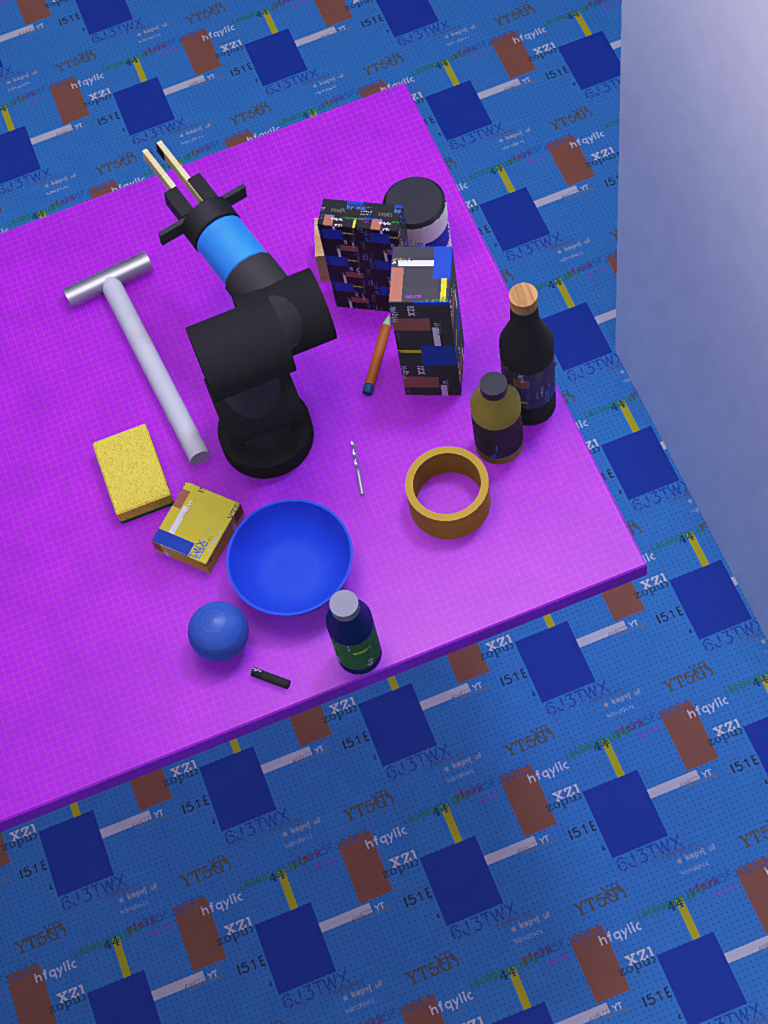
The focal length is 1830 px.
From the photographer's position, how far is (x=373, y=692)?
2.939 m

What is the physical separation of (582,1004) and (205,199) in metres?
1.348

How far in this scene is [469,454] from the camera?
204.3 centimetres

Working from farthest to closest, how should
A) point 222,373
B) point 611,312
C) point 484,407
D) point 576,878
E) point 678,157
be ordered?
point 611,312 → point 576,878 → point 678,157 → point 484,407 → point 222,373

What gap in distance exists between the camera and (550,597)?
201.0 cm

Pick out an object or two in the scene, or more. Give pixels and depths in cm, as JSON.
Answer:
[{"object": "hammer", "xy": [141, 344], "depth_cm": 217.9}]

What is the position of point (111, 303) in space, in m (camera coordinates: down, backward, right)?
(-0.253, -2.216, -0.330)

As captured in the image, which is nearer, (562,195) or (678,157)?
(678,157)

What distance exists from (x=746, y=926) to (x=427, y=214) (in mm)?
1233

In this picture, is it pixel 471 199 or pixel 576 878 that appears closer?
pixel 576 878

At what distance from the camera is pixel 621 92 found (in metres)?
2.542

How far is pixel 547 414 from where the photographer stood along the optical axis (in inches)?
82.54

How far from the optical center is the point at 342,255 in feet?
6.886

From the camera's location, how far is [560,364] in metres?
3.169

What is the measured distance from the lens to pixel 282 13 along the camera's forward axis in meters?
3.580

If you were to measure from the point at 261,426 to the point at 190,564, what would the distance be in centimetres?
18.0

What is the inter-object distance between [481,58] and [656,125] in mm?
1109

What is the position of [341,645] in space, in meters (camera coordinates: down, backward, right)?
(0.140, -1.922, -0.045)
